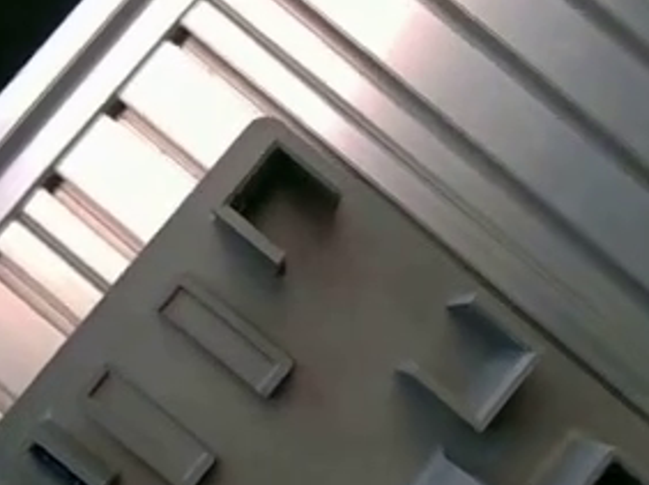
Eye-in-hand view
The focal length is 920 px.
Prompt: what is distance of point column 212, row 226 to the camera
Measure in cm. Just the number.
Response: 36.2

Prompt: I want to know how far point column 569, row 336 is from the camera. Measure in cm. Just the number.
Response: 37.1

Prompt: Depth to the fixture plate at pixel column 337, row 403, please. Measure in cm. Just the number.
Response: 35.8

Prompt: Along the viewing direction, how far away is point column 387, row 205? Measure in cm. Just the number.
Response: 36.8

Prompt: depth of point column 201, row 244
Measure in cm. Just the number.
Response: 36.1

